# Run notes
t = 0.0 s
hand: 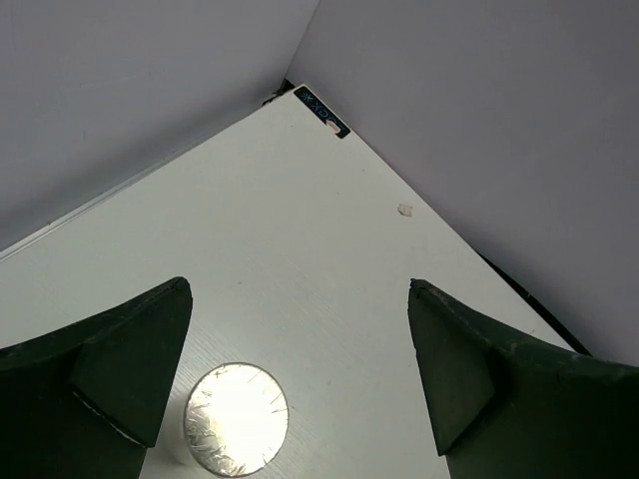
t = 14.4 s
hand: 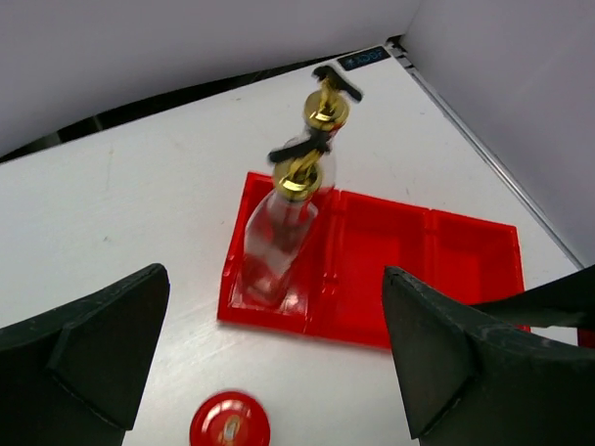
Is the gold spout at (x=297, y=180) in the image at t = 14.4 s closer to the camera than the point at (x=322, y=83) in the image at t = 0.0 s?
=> Yes
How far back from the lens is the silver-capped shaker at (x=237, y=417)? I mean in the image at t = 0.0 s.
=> 0.246 m
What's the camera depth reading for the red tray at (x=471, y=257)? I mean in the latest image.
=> 0.565 m
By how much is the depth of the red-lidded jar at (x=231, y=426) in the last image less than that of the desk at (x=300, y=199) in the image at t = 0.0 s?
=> 0.239 m
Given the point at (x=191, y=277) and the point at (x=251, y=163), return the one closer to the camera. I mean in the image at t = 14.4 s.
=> The point at (x=191, y=277)
